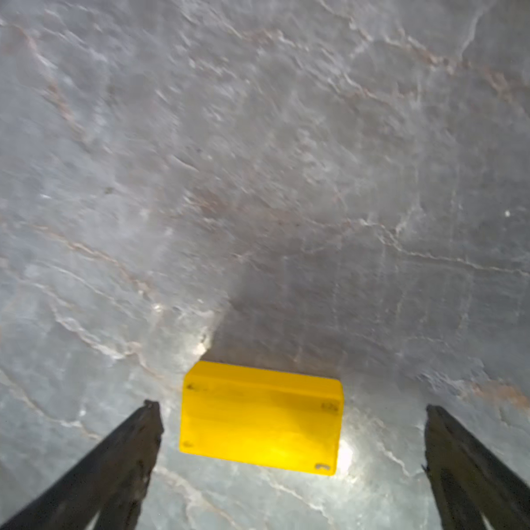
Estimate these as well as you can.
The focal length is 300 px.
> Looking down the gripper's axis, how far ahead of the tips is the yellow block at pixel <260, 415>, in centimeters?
0.7
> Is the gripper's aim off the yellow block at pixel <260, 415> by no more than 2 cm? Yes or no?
Yes
